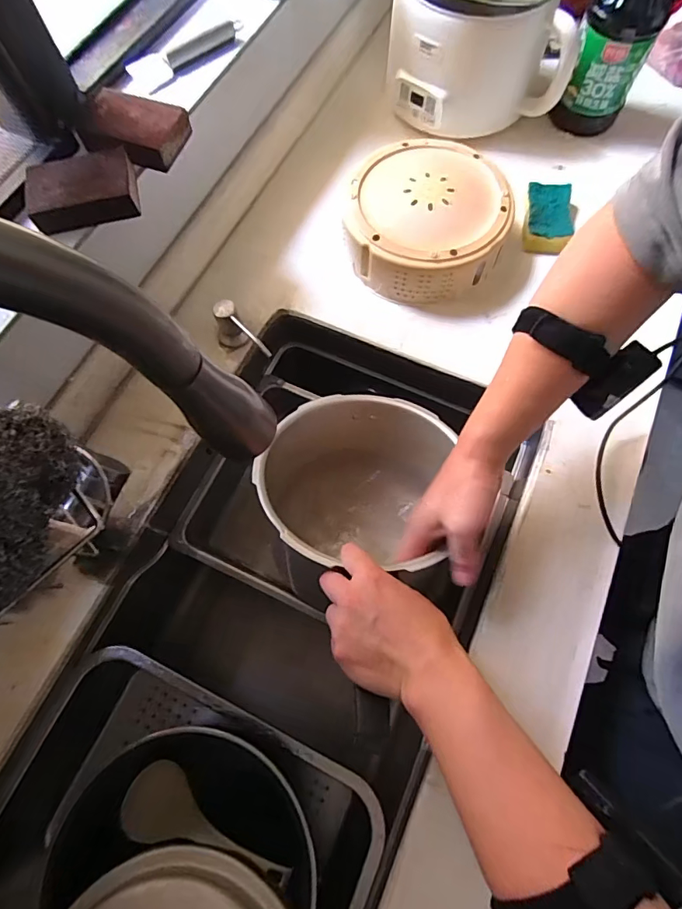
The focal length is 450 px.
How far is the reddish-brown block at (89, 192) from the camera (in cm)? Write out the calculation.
Endpoints: (24, 203), (136, 179)
True span: about 11.1 cm
Span in pixels = sqrt((136 - 24)^2 + (203 - 179)^2) = 115 px
Depth = focal length * true span / span in pixels = 450 * 11.1 / 115 = 43.4 cm
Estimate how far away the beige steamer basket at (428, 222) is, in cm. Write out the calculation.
Endpoints: (343, 221), (514, 221)
True span: about 22.0 cm
Span in pixels = 514 - 343 = 171 px
Depth = focal length * true span / span in pixels = 450 * 22.0 / 171 = 57.9 cm
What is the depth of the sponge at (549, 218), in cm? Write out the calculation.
Endpoints: (549, 183), (549, 255)
True span: about 9.6 cm
Span in pixels = 255 - 183 = 72 px
Depth = focal length * true span / span in pixels = 450 * 9.6 / 72 = 60.0 cm
